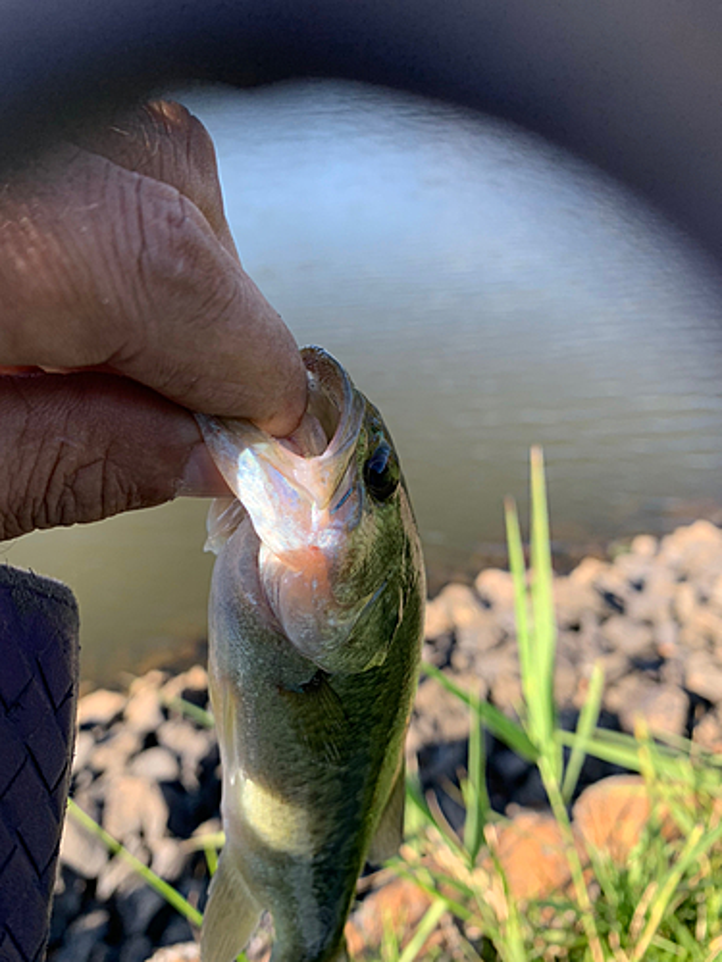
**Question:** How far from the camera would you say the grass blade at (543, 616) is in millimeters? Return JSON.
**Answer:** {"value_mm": 517}

